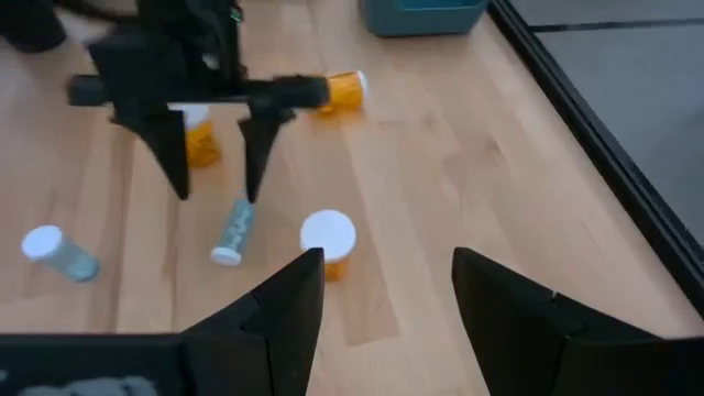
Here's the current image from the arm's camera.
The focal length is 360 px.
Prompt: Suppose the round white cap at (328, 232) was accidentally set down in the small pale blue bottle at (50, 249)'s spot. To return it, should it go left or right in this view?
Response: Right

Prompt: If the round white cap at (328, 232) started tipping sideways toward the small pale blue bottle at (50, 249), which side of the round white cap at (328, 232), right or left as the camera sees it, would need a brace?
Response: Left

